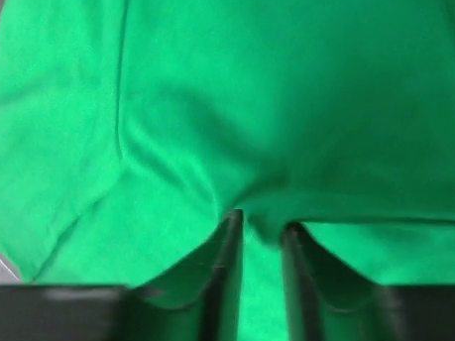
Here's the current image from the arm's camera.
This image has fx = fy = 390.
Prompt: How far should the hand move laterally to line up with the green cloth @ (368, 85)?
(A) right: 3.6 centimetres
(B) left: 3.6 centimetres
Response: A

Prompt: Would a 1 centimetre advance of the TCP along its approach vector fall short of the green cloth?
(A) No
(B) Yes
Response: B

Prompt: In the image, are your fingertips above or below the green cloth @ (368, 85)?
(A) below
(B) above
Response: A

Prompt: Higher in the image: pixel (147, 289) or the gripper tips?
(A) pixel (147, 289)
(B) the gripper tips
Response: B

